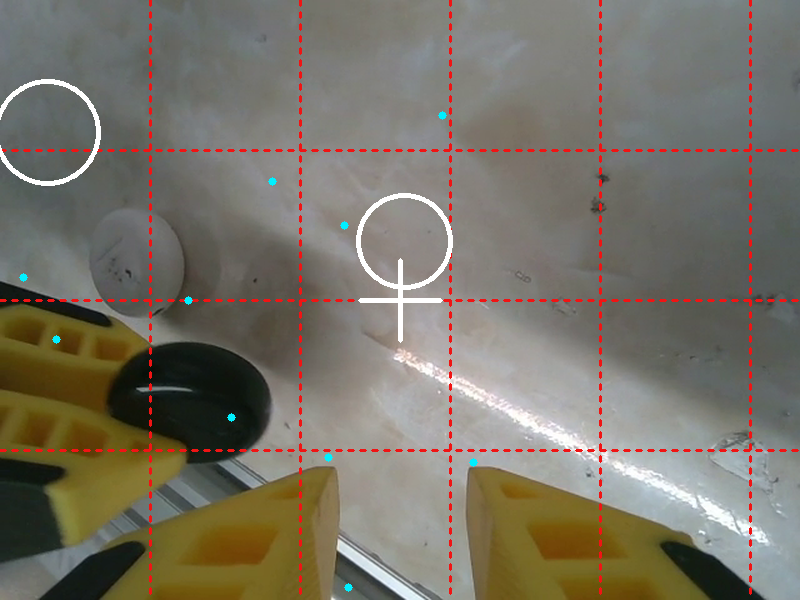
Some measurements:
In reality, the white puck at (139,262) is 4.4cm wide.
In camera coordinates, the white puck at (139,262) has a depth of 20.9cm.
